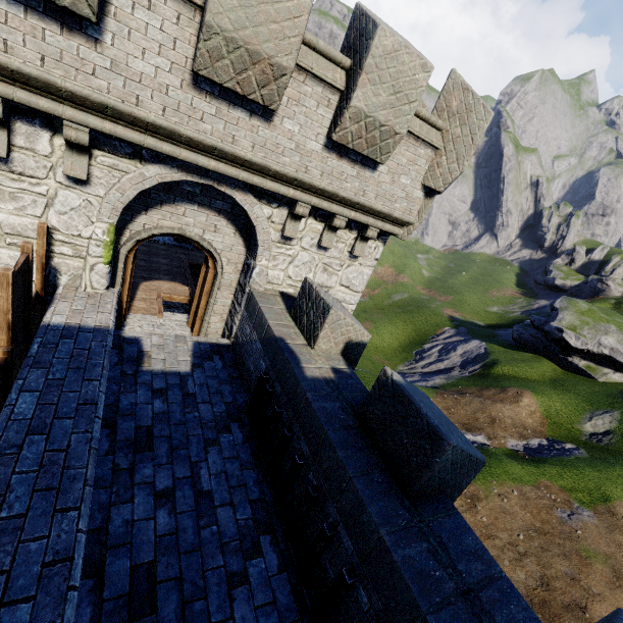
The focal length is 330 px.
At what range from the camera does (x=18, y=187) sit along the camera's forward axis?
17.8 ft

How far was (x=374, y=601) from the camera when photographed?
336 cm

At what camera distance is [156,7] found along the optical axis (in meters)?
4.63

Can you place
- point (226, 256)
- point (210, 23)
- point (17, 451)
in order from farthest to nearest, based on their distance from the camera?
1. point (226, 256)
2. point (210, 23)
3. point (17, 451)

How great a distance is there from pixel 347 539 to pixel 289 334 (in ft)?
11.7

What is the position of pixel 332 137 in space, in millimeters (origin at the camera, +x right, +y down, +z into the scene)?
(410, -3273, 6176)

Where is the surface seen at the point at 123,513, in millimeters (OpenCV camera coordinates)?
(-2425, 2618, 4226)

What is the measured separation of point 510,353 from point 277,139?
43314 mm

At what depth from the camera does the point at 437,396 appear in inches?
1266

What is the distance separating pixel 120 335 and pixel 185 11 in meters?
5.94

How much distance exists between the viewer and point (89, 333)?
5411 millimetres

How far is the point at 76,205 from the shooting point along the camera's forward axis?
5.83 meters

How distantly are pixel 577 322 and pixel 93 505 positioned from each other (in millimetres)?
45631

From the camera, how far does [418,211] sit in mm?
8146

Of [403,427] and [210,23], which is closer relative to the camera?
[403,427]

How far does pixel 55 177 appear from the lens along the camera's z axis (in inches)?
218

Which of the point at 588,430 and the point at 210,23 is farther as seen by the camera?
the point at 588,430

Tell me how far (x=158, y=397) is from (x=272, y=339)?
238cm

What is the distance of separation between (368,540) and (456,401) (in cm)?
3159

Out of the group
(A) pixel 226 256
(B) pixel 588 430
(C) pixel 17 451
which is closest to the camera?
(C) pixel 17 451

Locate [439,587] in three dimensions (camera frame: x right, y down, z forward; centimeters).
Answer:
(125, 268, 310)

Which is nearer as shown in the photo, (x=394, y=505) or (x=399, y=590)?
(x=399, y=590)

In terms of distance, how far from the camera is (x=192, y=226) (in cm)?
744
